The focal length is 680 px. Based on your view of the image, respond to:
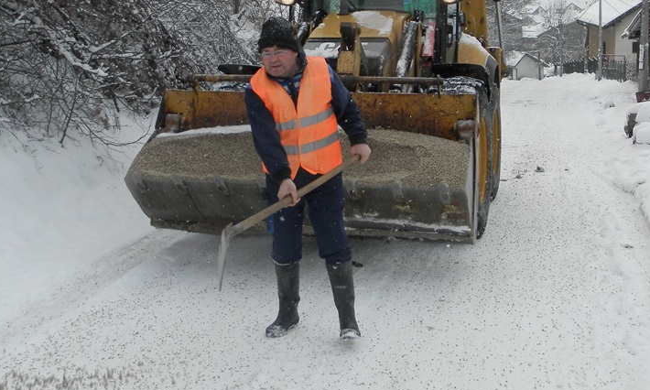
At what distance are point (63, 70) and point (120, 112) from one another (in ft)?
4.51

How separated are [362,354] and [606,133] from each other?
8.90 metres

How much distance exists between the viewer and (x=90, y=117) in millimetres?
6974

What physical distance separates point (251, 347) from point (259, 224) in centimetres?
110

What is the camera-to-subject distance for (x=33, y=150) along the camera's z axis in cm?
623

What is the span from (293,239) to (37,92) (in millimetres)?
4258

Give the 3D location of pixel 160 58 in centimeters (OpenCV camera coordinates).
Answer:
(-179, -150, 727)

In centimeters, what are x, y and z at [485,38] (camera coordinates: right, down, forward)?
(173, -168, 741)

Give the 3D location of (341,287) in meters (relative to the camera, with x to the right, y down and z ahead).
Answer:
(0.08, 0.48, 3.61)

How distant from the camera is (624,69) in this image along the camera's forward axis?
37411 millimetres

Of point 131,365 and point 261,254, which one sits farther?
point 261,254

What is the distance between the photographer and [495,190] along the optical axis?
22.1 ft

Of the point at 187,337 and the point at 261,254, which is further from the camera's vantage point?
the point at 261,254

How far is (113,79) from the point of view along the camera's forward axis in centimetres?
721

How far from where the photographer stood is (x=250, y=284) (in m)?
4.48

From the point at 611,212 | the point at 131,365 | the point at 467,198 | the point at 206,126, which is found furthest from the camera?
the point at 611,212

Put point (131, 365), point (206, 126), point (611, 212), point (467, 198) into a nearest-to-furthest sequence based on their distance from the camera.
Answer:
point (131, 365)
point (467, 198)
point (206, 126)
point (611, 212)

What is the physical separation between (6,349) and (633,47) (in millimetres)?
33044

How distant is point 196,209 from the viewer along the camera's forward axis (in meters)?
4.58

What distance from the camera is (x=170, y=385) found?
3.18 metres

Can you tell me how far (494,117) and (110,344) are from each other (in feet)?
14.0

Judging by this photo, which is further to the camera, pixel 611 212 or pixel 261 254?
pixel 611 212

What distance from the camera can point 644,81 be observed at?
18.7 meters
